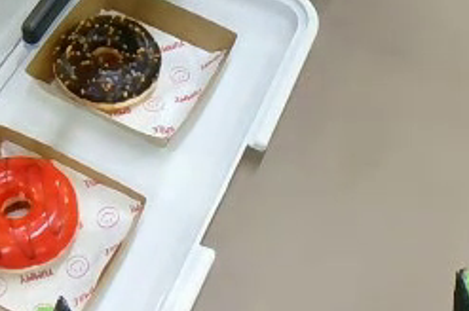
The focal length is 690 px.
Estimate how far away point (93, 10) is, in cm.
62.9
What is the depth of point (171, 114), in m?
0.584
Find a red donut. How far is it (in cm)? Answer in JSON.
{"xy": [18, 209], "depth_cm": 50.6}
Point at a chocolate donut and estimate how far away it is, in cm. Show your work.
Location: (111, 61)
Opposite edges: (62, 41), (154, 80)
Apparent size = √((154 − 62)² + (80 − 41)²) = 100 px
Actual size ≈ 9.0 cm
Depth = focal length × actual size / apparent size = 690 × 9.0 / 100 = 62.1 cm
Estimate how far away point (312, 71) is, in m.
0.634
